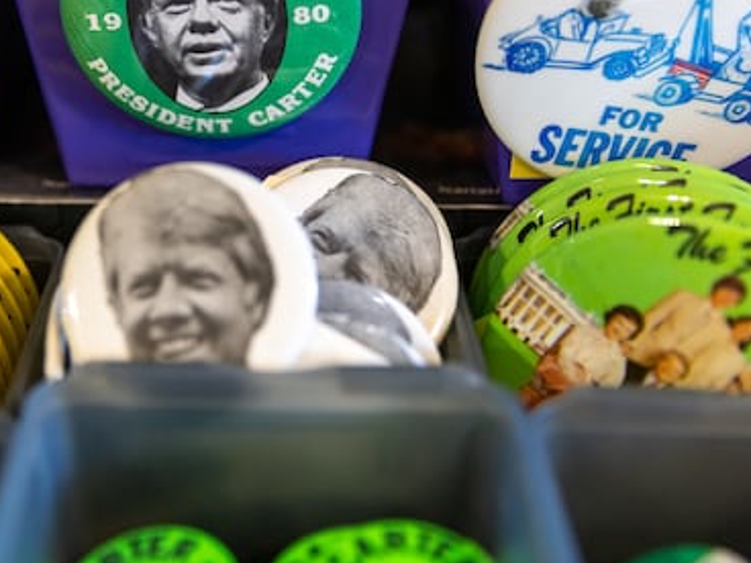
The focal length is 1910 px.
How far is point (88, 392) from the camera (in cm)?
31.7
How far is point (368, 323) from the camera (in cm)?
33.0
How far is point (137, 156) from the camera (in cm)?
39.8
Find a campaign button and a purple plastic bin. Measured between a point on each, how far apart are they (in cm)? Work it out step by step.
Campaign button: at (619, 205), depth ~ 34.9 cm
Purple plastic bin: at (143, 143), depth ~ 39.6 cm
Difference in the image plane ~ 8.9 cm
Depth difference = 39.6 - 34.9 = 4.7 cm
Distance = sqrt(difference in the image plane**2 + depth difference**2) = sqrt(8.9**2 + 4.7**2) = 10.1 cm
